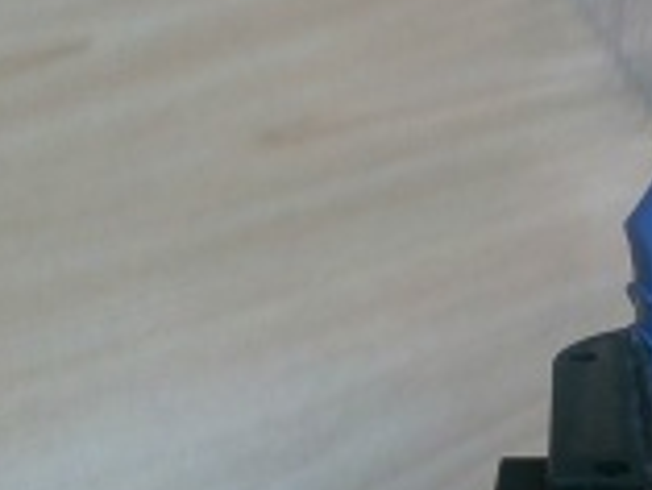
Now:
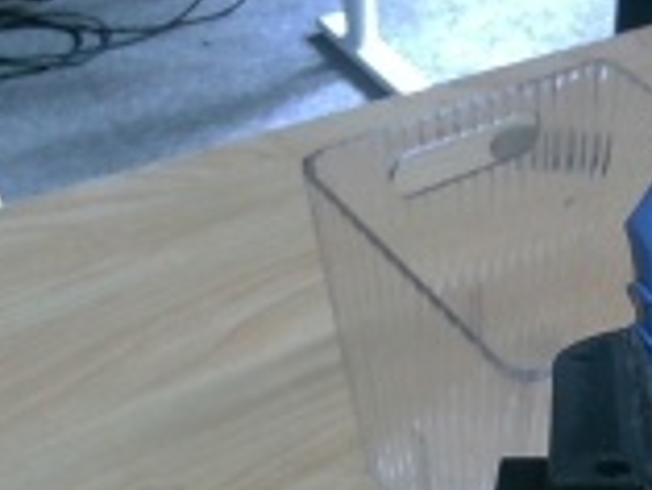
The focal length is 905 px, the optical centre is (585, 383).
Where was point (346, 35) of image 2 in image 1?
out of view
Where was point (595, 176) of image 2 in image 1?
out of view
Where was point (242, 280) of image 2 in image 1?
out of view
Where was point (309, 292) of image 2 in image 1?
out of view
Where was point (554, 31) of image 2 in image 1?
out of view
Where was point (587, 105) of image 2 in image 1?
out of view
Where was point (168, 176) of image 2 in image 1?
out of view
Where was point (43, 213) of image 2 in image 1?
out of view
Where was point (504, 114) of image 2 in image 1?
out of view
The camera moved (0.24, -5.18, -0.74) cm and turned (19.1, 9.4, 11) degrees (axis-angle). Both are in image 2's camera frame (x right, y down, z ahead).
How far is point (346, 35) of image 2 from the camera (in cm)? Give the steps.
In image 1: out of view, so can't triangulate
Estimated depth ≈ 173.4 cm
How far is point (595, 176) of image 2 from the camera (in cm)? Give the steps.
In image 1: out of view, so can't triangulate
Estimated depth ≈ 30.7 cm
